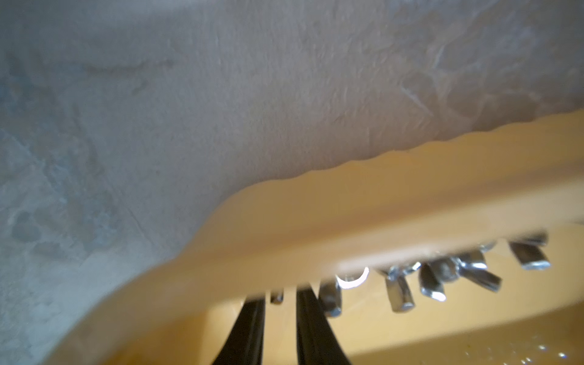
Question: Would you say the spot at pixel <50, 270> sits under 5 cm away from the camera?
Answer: No.

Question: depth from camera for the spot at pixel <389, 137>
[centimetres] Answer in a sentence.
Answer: The z-distance from the camera to the spot at pixel <389, 137> is 8.6 cm.

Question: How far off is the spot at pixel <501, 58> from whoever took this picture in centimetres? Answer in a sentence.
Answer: The photo places the spot at pixel <501, 58> at a depth of 8.0 cm.

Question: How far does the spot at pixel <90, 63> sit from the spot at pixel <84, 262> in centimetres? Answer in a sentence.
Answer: The direct distance between the spot at pixel <84, 262> and the spot at pixel <90, 63> works out to 8.3 cm.

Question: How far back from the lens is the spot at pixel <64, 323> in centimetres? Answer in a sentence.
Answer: The spot at pixel <64, 323> lies at roughly 10.5 cm from the camera.

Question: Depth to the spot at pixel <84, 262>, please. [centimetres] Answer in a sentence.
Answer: The spot at pixel <84, 262> is at a depth of 9.6 cm.

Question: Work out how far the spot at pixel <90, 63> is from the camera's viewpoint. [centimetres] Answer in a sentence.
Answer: The spot at pixel <90, 63> has a depth from the camera of 7.4 cm.

